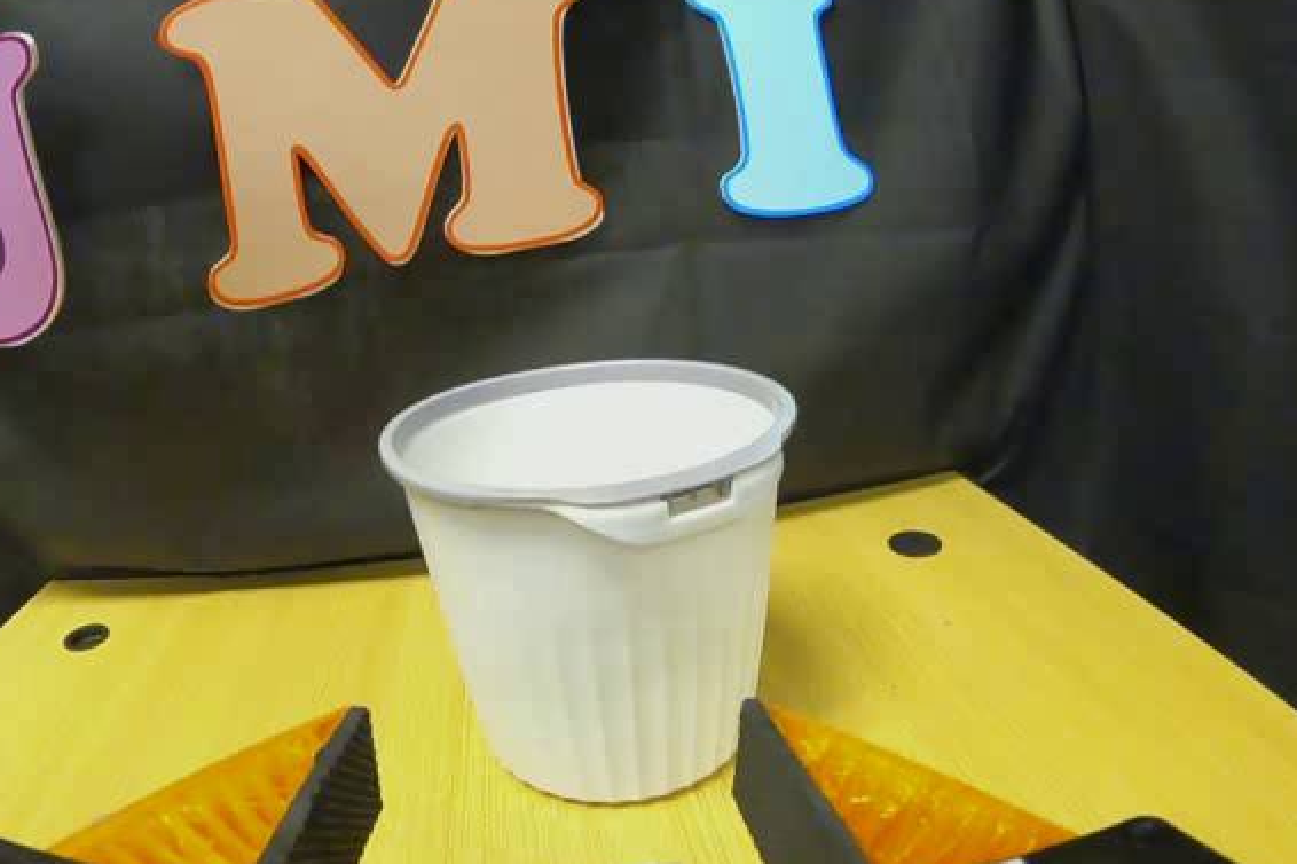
Give me the width of the garbage bin, please.
Answer: roughly 16.8 cm
How much distance separates the camera from the garbage bin?
Answer: It's 32.2 cm away.
Guess how far the bench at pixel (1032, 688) is from the lens.
Answer: Somewhere near 41.0 cm.
Straight-line distance, the garbage bin at pixel (596, 597) to the bench?
Answer: Around 36.3 cm.
